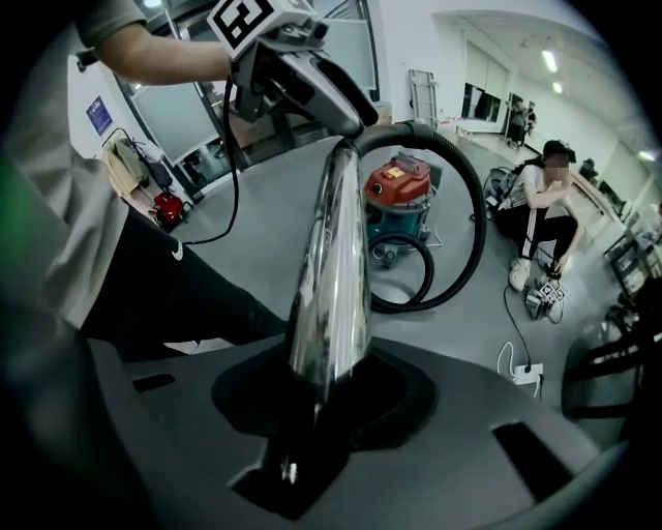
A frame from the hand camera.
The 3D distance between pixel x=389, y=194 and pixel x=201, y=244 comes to 1.61 m.
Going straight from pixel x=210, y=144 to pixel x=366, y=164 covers 2.27 m.
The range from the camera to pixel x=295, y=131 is 2.06 m.
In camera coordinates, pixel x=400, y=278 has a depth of 0.78 m.
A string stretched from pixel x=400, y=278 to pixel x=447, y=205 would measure 0.81 m.
